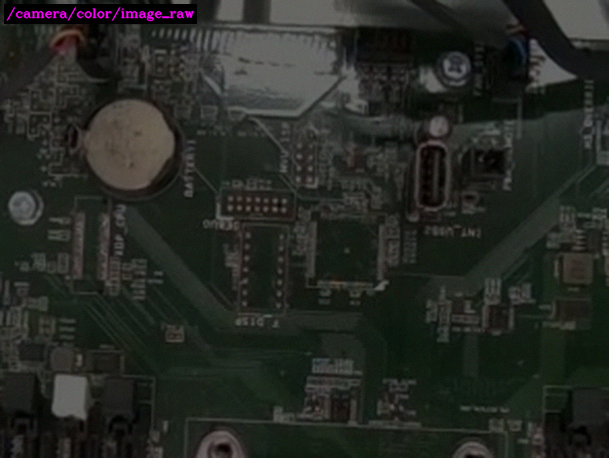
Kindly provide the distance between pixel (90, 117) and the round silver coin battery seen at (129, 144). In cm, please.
1.0 cm

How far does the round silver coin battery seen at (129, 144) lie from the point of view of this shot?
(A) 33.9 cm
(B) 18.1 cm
(B) 18.1 cm

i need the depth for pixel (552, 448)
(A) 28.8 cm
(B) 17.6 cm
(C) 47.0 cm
(B) 17.6 cm

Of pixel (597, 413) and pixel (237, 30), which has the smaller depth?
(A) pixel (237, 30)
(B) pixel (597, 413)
(B) pixel (597, 413)

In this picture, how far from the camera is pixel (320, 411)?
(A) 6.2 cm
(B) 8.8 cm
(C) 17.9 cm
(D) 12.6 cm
(C) 17.9 cm

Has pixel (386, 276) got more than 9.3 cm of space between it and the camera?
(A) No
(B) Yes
(B) Yes

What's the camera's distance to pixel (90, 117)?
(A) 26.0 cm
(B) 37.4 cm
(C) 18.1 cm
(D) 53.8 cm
(C) 18.1 cm

